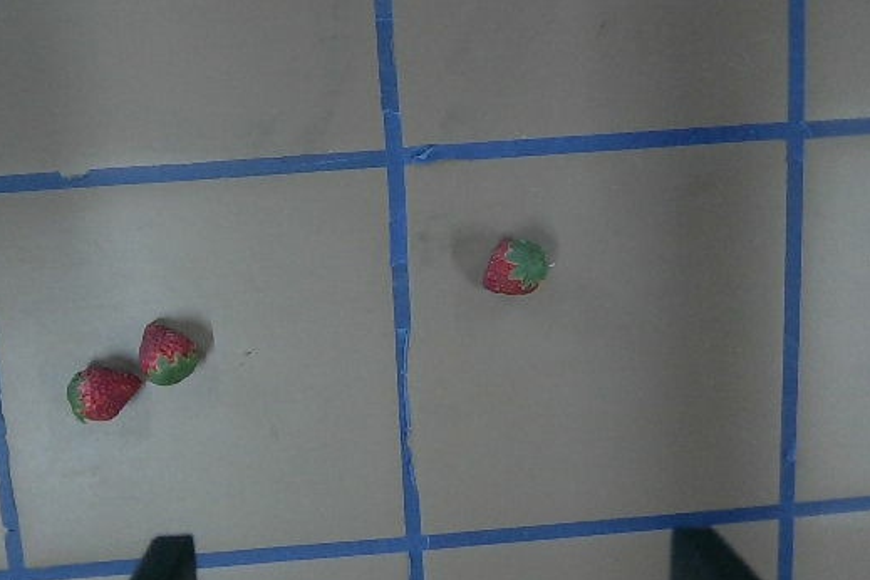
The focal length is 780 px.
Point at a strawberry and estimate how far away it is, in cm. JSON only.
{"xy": [518, 267], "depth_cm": 43.1}
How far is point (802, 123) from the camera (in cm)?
45.4
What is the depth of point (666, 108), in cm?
44.9
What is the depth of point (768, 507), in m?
0.490
